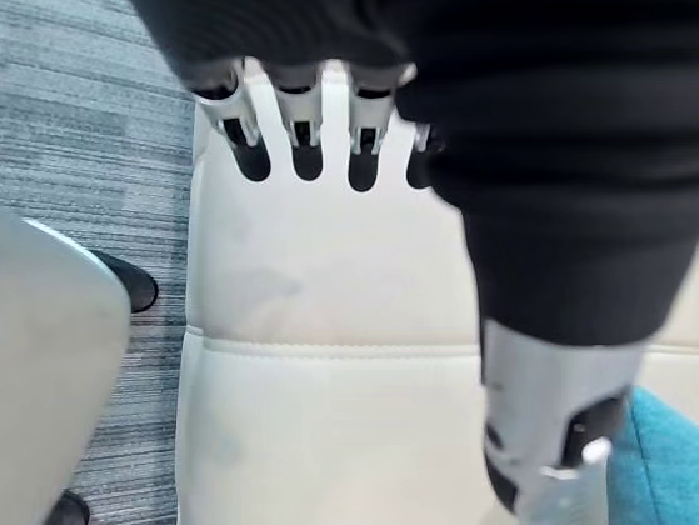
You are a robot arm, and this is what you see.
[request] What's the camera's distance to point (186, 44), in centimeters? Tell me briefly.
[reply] Point (186, 44) sits about 6.7 cm away.
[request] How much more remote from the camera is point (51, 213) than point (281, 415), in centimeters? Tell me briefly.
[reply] Around 28.9 cm deeper.
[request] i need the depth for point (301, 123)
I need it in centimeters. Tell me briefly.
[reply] Around 13.0 cm.
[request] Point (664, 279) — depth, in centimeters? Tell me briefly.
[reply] Its depth is about 5.0 cm.
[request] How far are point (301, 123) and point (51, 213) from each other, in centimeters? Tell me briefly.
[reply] roughly 53.8 cm
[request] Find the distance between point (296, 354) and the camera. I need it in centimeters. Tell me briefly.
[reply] Point (296, 354) sits about 22.4 cm away.
